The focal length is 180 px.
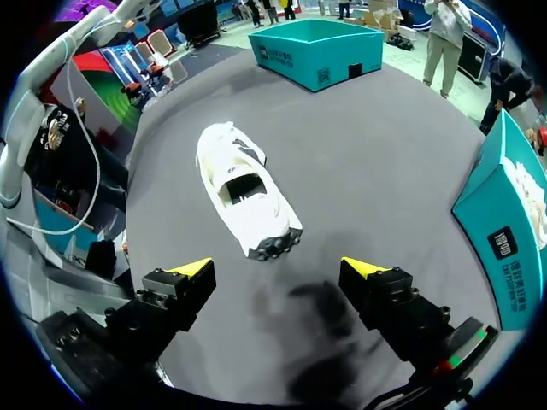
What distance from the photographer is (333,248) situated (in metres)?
0.236

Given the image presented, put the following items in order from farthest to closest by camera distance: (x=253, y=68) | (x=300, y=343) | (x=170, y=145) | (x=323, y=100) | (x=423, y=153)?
(x=253, y=68) > (x=170, y=145) > (x=323, y=100) > (x=423, y=153) > (x=300, y=343)

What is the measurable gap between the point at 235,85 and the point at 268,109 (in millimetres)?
235

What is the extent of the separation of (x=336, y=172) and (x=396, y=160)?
120 millimetres

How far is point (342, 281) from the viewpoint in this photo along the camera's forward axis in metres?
0.105

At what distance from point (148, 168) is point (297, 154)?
0.431 m

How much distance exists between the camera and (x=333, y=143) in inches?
12.48

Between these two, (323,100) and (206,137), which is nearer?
(206,137)

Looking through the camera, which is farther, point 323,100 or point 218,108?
point 218,108

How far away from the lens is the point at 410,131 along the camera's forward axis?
0.291 metres

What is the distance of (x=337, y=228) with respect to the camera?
0.248 meters

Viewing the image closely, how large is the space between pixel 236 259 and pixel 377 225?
0.710 feet

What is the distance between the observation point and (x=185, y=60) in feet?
12.648

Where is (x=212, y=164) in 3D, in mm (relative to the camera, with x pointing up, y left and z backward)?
(46, 94, -246)

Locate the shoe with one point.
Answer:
(244,184)

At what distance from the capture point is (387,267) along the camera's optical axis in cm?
20.4

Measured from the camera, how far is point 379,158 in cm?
28.2

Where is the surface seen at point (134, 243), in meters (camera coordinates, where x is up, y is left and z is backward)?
(-0.111, 0.341, -0.323)
